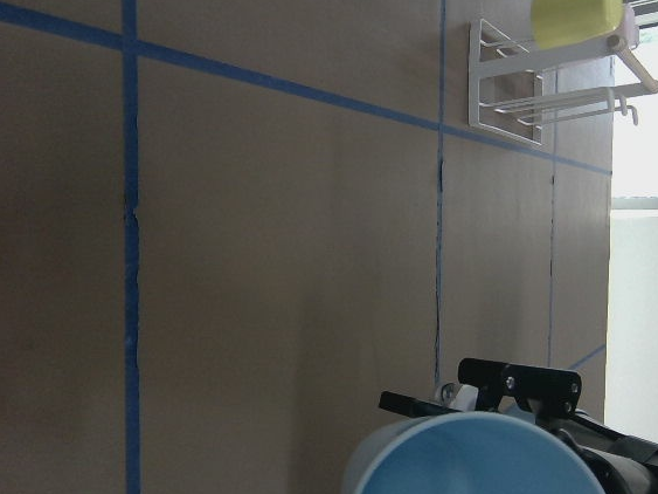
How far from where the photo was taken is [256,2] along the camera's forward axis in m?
0.41

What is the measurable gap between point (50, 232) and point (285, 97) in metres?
0.21

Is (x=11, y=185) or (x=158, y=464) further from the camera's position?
(x=158, y=464)

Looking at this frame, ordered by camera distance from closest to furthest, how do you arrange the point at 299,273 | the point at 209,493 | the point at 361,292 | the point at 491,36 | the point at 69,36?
the point at 69,36
the point at 209,493
the point at 299,273
the point at 361,292
the point at 491,36

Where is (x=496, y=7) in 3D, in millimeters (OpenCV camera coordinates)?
(227, -325, 737)

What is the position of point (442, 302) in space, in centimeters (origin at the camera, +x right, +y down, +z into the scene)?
(13.7, 6.7, 65.5)

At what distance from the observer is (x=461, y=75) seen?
26.33 inches

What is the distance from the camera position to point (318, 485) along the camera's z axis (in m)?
0.49

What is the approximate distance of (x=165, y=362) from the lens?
365 millimetres

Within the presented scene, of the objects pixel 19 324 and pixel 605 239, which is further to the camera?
pixel 605 239

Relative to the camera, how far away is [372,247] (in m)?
0.54

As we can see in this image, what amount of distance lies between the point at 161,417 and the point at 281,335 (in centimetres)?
11.8

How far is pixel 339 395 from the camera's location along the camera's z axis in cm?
50.9

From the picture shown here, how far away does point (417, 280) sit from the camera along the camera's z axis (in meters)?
0.61

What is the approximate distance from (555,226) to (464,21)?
44.3 centimetres

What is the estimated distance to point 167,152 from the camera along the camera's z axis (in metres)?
0.36

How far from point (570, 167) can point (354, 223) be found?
2.196ft

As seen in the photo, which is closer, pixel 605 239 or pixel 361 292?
pixel 361 292

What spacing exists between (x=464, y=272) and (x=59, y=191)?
1.671 ft

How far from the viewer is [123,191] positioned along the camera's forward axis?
1.110ft

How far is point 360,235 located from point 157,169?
0.23 m

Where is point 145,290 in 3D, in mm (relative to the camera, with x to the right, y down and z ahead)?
(-118, 28, 352)

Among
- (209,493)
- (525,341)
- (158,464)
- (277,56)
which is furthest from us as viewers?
(525,341)
